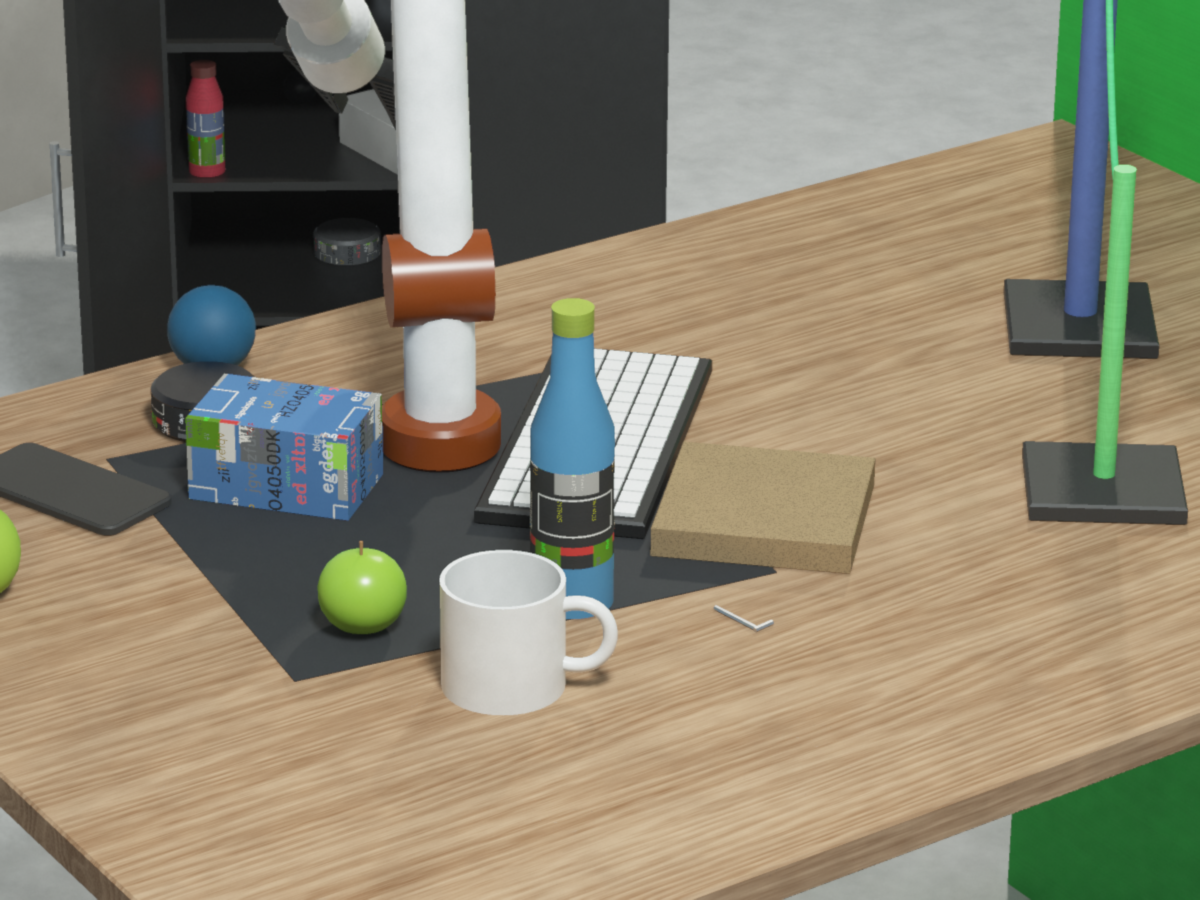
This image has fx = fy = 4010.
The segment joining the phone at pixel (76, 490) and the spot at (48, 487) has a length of two centimetres.
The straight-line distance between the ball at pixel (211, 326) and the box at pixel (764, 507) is fifty centimetres.
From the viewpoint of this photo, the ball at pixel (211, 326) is three hundred twenty centimetres away.
